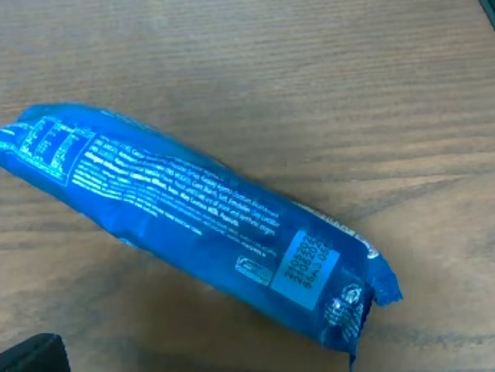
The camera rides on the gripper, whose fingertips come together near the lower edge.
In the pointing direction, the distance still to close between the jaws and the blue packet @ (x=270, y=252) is 2.7 inches.
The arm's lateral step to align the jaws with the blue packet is 0.1 inches left.
